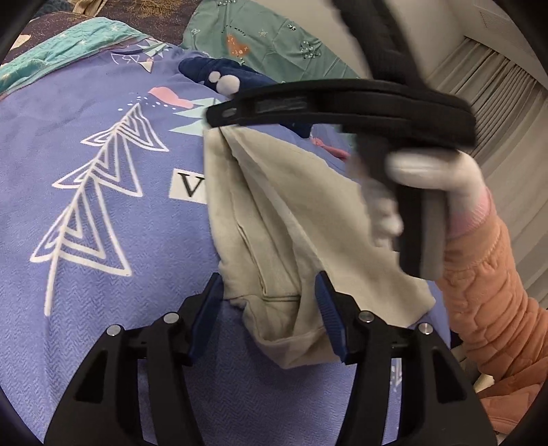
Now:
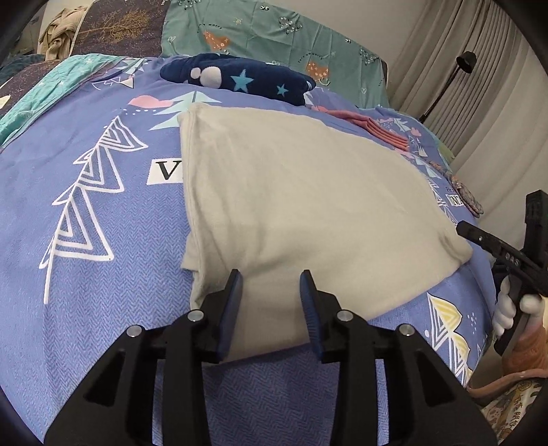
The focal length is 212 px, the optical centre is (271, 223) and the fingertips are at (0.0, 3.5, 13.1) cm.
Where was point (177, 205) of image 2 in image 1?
[202, 229]
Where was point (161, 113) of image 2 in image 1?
[181, 113]
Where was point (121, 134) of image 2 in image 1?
[140, 126]
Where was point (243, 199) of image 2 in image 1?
[263, 234]
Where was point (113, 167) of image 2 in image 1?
[131, 163]
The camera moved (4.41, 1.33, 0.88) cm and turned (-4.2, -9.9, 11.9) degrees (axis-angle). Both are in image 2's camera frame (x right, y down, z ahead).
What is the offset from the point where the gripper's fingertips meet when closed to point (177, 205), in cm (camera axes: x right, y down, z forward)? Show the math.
Match in image 1: (202, 229)
Lens distortion: small
With the camera's turn undone = (202, 229) rotated by (4.2, 9.9, -11.9) degrees = (242, 223)
Parallax in x = 242 - 177 = 65 px
Pixels from centre = 242 - 271 = -29 px
Depth = (focal length * move right - pixels from centre * move ahead) / parallax = (212 * 4.41 - (-29) * 0.88) / 65 = (934.92 - (-25.52)) / 65 = 960.44 / 65 = 14.8 cm
Right of the camera: about -7.1 cm
Down from the camera: about -1.3 cm
Offset = (right, down, depth) - fingertips = (-7.1, -1.3, 14.8) - (0.0, 3.5, 13.1) = (-7.1, -4.8, 1.7) cm
Between the fingers? no
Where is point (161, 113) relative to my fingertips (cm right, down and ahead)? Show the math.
Match in image 1: (181, 113)
Lens distortion: too large to triangulate
Depth by eye: about 22.4 cm
Right of the camera: about -14.6 cm
Down from the camera: about -14.6 cm
Offset = (right, down, depth) - fingertips = (-14.6, -14.6, 22.4) - (0.0, 3.5, 13.1) = (-14.6, -18.1, 9.3) cm
Between the fingers? no
